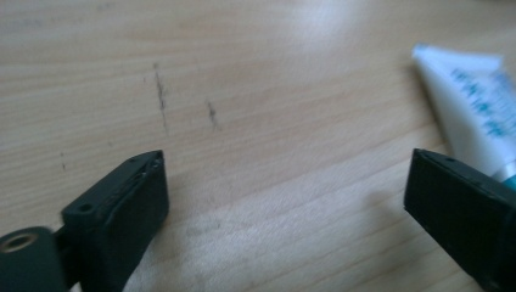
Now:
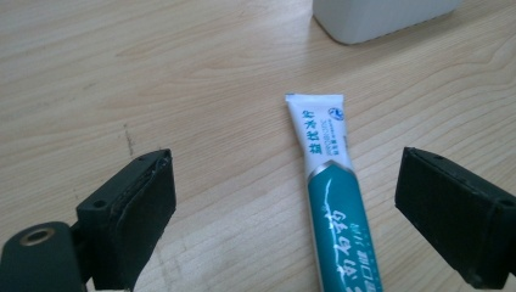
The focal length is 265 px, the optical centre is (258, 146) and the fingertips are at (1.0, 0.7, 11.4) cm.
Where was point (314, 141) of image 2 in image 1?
[492, 117]
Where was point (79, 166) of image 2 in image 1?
[77, 117]
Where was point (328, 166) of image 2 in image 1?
out of view
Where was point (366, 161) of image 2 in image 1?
out of view
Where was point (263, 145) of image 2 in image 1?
[378, 119]
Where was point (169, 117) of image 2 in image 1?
[225, 62]
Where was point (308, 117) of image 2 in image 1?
[465, 80]
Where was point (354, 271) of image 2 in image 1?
out of view
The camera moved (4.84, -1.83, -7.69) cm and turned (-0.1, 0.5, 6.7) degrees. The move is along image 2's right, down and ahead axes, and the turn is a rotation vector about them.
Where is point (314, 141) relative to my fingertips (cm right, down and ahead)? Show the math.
Same point in image 1: (492, 117)
Lens distortion: small
Corrected for the turn = (492, 117) rotated by (0.1, -0.5, -6.7) degrees = (483, 90)
Disparity in x = 483 - 314 = 169 px
Pixels from centre = 483 - 258 = 225 px
Depth = (focal length * move right - pixels from centre * move ahead) / disparity = (265 * 4.84 - 225 * (-7.69)) / 169 = (1282.6 - (-1730.25)) / 169 = 3012.85 / 169 = 17.8 cm
Right of the camera = (x - centre x) * depth / focal length = (314 - 258) * 17.8 / 265 = 3.8 cm
Down from the camera = (y - centre y) * depth / focal length = (141 - 146) * 17.8 / 265 = -0.3 cm
Offset = (right, down, depth) - fingertips = (3.8, -0.3, 17.8) - (1.0, 0.7, 11.4) = (2.8, -1.0, 6.4) cm
Would the fingertips close on that exact spot? no
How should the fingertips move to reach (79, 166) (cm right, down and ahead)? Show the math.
Same point in image 1: (77, 117)
Lens distortion: small
Corrected for the turn = (77, 117) rotated by (0.1, -0.5, -6.7) degrees = (71, 138)
Disparity in y = 138 - 166 = -28 px
Pixels from centre = 138 - 146 = -8 px
Depth = (focal length * move down - pixels from centre * move ahead) / disparity = (265 * (-1.83) - (-8) * (-7.69)) / (-28) = (-484.95 - 61.52) / (-28) = -546.47 / (-28) = 19.5 cm
Right of the camera = (x - centre x) * depth / focal length = (79 - 258) * 19.5 / 265 = -13.2 cm
Down from the camera = (y - centre y) * depth / focal length = (166 - 146) * 19.5 / 265 = 1.5 cm
Offset = (right, down, depth) - fingertips = (-13.2, 1.5, 19.5) - (1.0, 0.7, 11.4) = (-14.2, 0.8, 8.1) cm
Would the fingertips close on that exact spot? no
